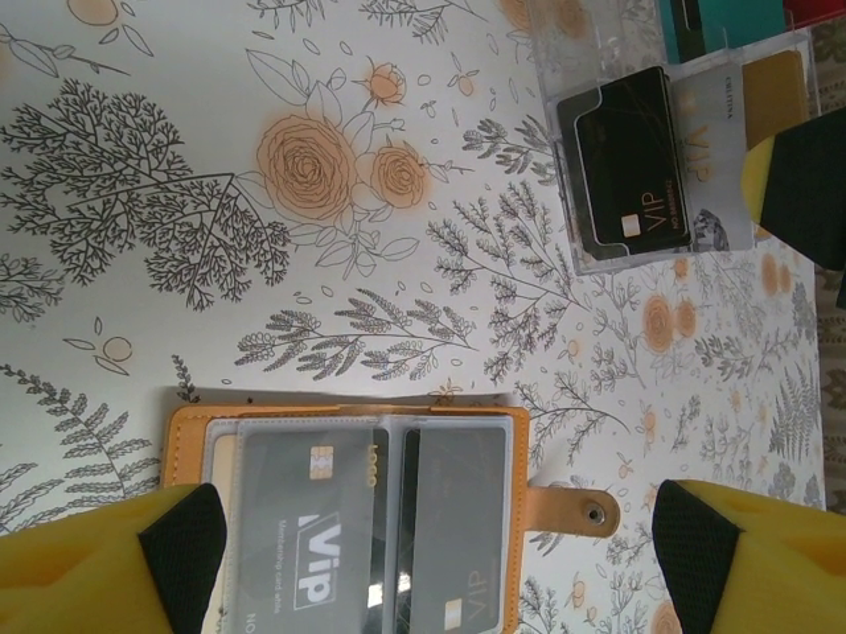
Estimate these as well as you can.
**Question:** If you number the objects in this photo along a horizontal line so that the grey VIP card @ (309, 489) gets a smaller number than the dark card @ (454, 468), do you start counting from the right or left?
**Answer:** left

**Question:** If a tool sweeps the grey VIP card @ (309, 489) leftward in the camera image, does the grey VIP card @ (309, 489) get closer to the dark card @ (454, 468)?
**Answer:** no

